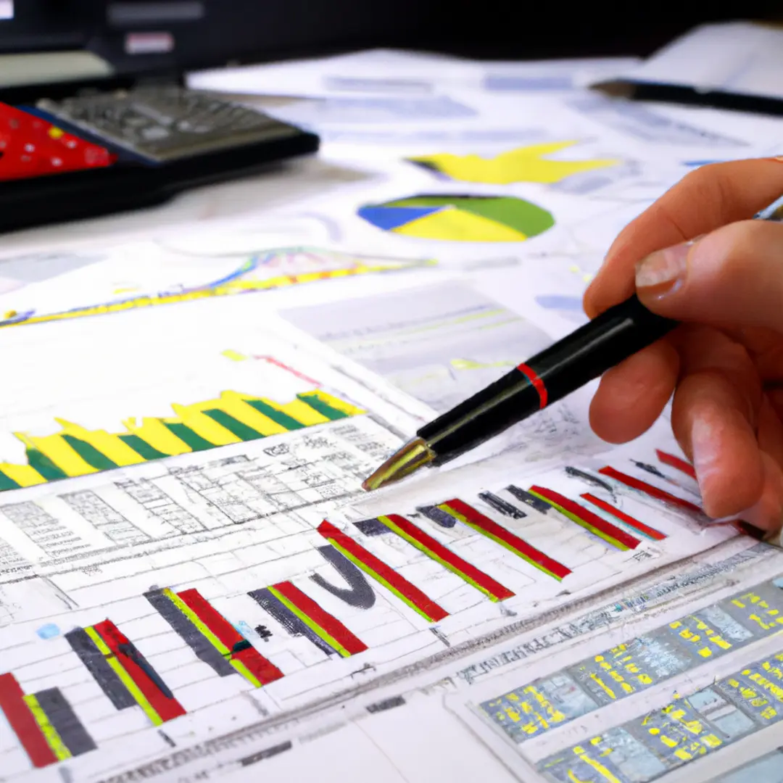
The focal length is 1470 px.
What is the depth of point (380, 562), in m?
0.255
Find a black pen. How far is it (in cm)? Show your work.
Pixel: (528, 388)
Edge pixels: (364, 487), (660, 315)
Span in pixels = √((660 - 364)² + (487 - 315)²) = 342 px
Physical span ≈ 6.5 cm
Depth = focal length × physical span / span in pixels = 1470 × 6.5 / 342 = 27.9 cm
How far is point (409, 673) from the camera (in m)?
0.234
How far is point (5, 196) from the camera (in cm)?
37.2
